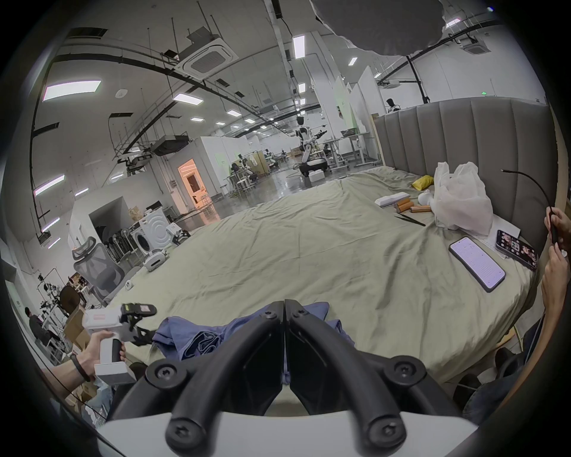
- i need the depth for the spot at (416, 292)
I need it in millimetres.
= 244
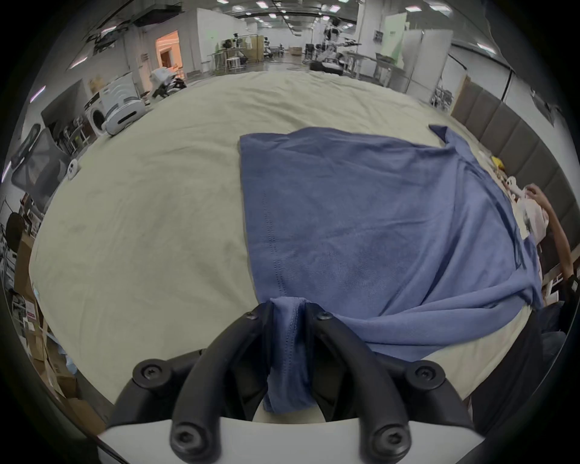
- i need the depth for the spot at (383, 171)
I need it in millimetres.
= 208
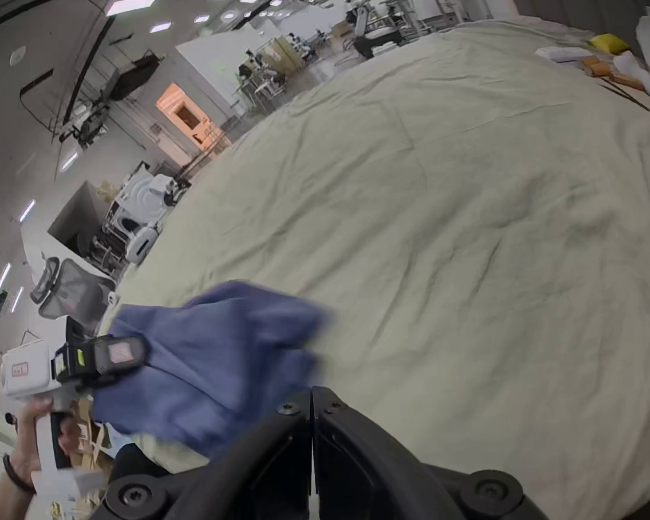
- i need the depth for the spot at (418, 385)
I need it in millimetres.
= 136
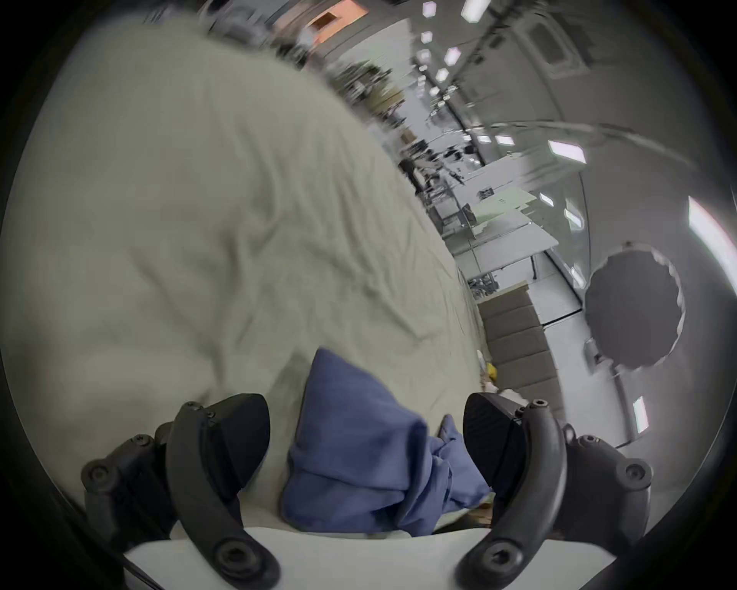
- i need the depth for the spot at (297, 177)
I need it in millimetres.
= 224
